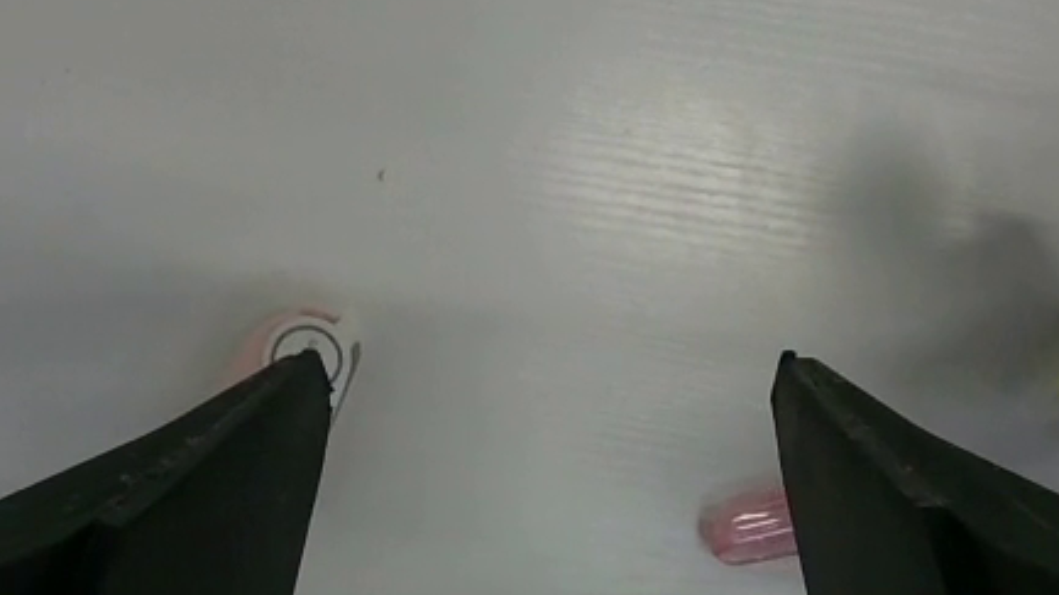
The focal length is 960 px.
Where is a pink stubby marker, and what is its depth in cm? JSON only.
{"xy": [747, 530], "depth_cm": 32.8}
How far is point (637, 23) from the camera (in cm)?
31.9
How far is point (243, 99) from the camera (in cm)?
30.0
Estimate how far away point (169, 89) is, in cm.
29.7
